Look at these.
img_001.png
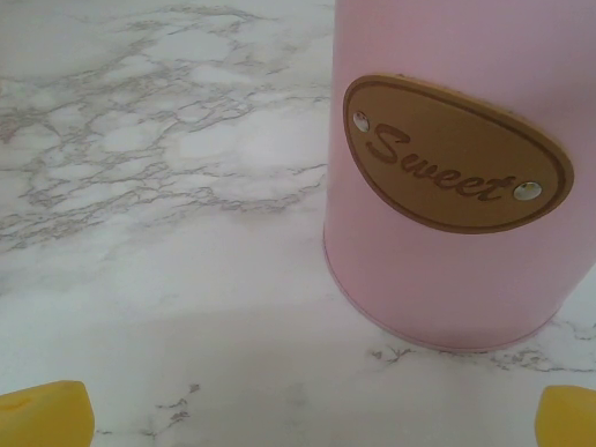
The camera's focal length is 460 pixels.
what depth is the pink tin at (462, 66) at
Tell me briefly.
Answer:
Close to 8.8 centimeters.
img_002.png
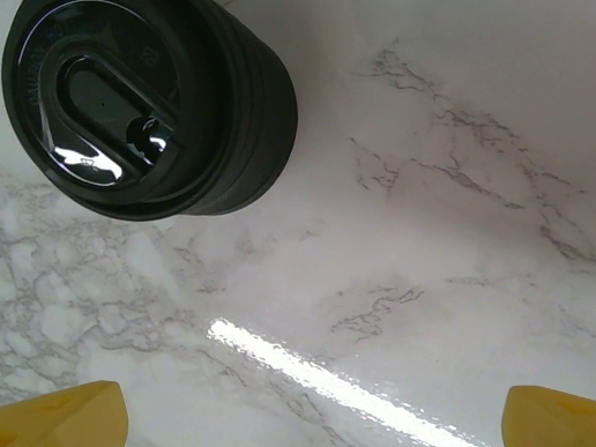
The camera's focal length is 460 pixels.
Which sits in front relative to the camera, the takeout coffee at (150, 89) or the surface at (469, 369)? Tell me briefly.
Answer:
The takeout coffee at (150, 89) is nearer the lens.
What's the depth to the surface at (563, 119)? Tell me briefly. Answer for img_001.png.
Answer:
I'd say 8.7 centimeters.
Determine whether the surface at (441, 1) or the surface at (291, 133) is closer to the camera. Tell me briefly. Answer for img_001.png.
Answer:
I'd say the surface at (441, 1).
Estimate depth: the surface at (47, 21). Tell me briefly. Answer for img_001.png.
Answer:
Somewhere near 34.2 centimeters.
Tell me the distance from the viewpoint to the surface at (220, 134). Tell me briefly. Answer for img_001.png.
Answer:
Its depth is about 25.1 centimeters.
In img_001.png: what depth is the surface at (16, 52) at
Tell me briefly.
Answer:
Depth: 31.2 centimeters.
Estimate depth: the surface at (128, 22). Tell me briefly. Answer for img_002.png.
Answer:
It's 14.2 centimeters away.
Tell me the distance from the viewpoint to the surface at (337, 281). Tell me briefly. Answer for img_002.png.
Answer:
Looks like 20.0 centimeters.
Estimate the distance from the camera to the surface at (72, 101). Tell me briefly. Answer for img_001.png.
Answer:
The depth is 27.4 centimeters.
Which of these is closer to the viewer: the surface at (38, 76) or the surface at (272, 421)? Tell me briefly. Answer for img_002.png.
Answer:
The surface at (38, 76), by the look of it.
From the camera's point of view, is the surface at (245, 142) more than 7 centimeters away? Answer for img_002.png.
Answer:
yes
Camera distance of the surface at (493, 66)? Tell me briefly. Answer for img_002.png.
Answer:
That's 17.6 centimeters.
